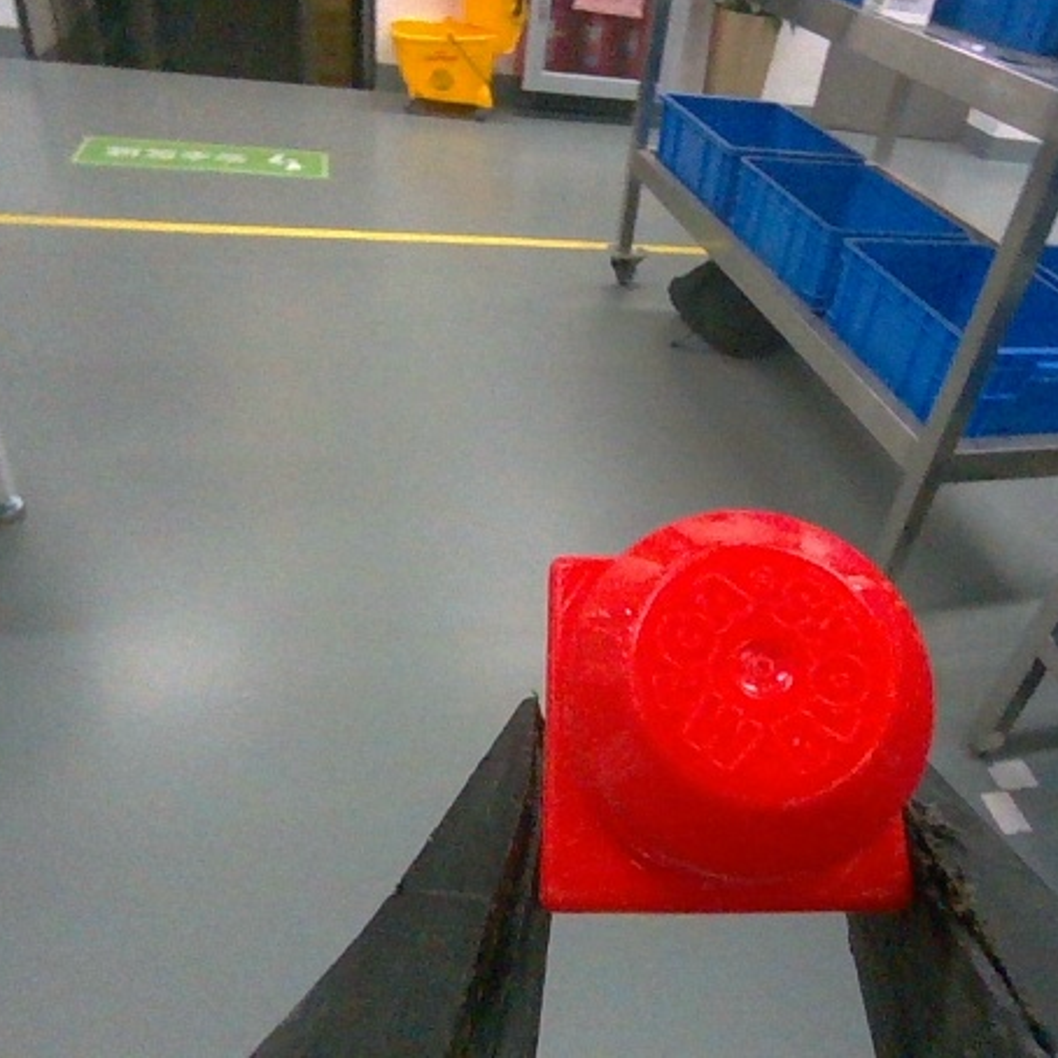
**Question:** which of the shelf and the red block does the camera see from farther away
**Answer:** The shelf

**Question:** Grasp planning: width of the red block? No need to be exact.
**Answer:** 0.03 m

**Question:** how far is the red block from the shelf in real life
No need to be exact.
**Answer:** 1.47 m

